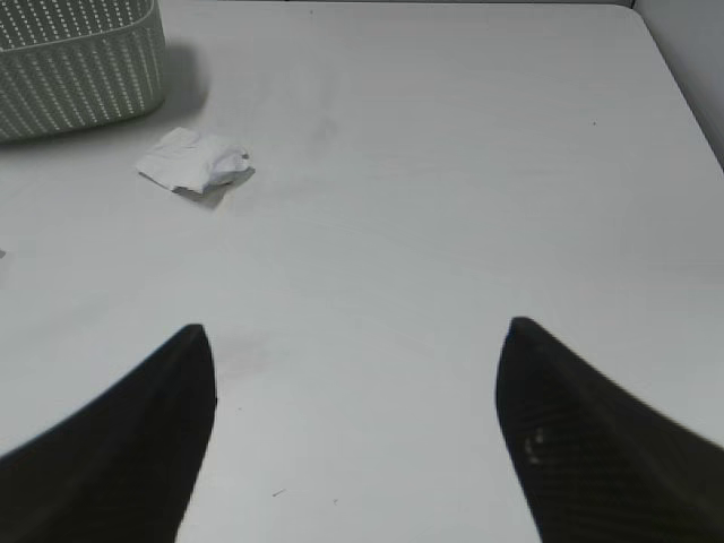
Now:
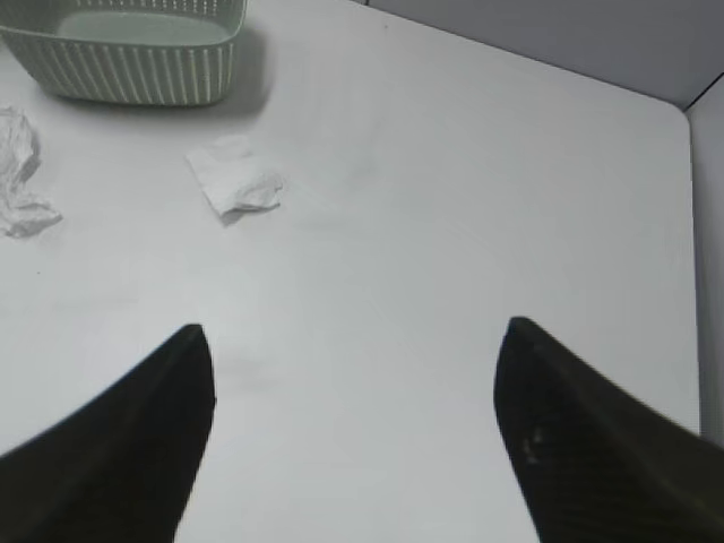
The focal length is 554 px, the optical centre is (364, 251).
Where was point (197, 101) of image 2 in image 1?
[131, 109]
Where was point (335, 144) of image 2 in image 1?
[288, 114]
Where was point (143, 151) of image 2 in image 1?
[85, 171]
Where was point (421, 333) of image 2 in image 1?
[437, 255]
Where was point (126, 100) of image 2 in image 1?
[56, 127]
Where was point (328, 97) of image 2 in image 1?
[270, 78]
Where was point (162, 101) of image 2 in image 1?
[94, 119]
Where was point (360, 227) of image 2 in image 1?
[337, 178]
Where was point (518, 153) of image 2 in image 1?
[480, 73]
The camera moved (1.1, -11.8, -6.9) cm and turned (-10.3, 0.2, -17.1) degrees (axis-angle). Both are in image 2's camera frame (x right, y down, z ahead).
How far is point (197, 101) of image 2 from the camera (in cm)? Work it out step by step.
Same point in image 1: (131, 109)
Lens distortion: small
Without the rotation = (131, 109) rotated by (10.3, -0.2, 17.1) degrees = (182, -72)
Parallax in y = -72 − 101 = -173 px
Pixels from centre = -72 − 251 = -323 px
Depth = (focal length × move down − pixels from centre × move ahead) ÷ parallax = (554 × (-11.8) − (-323) × (-6.9)) ÷ (-173) = (-6537.2 − 2228.7) ÷ (-173) = -8765.9 ÷ (-173) = 50.7 cm
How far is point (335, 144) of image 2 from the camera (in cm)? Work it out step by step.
Same point in image 1: (288, 114)
Lens distortion: small
Without the rotation = (288, 114) rotated by (10.3, -0.2, 17.1) degrees = (343, -15)
Parallax in y = -15 − 144 = -159 px
Pixels from centre = -15 − 251 = -266 px
Depth = (focal length × move down − pixels from centre × move ahead) ÷ parallax = (554 × (-11.8) − (-266) × (-6.9)) ÷ (-159) = (-6537.2 − 1835.4) ÷ (-159) = -8372.6 ÷ (-159) = 52.7 cm
